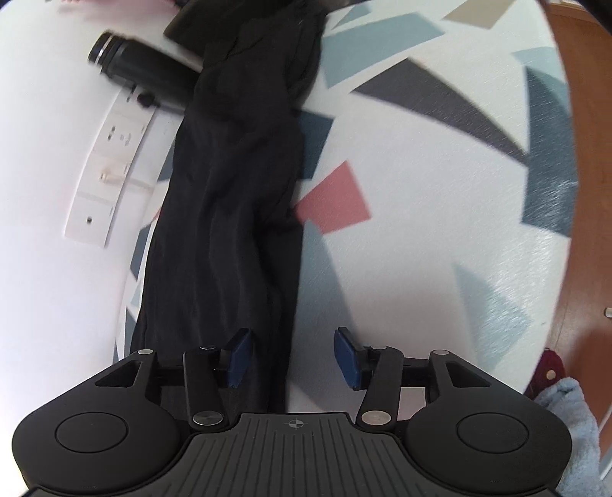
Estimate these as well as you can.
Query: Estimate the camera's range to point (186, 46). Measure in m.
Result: Looks like 0.409 meters.
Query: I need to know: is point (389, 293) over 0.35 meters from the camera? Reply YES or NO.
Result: NO
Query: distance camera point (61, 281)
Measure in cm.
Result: Close to 42.9 centimeters.
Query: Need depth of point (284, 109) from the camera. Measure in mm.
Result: I'd estimate 220 millimeters.
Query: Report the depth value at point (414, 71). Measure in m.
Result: It's roughly 0.165 meters from the lens.
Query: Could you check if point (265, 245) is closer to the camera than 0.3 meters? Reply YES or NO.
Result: YES
